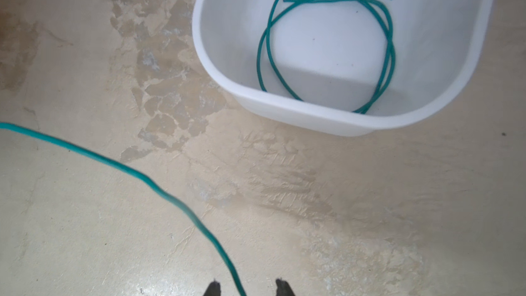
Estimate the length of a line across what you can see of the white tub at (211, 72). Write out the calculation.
Physical size ≈ 15.0 cm
Opposite edges: (201, 63), (477, 63)
Apparent size = 477 − 201 = 276 px
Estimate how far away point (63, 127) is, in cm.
22.0
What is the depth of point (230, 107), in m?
0.20
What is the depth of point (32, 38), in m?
0.24
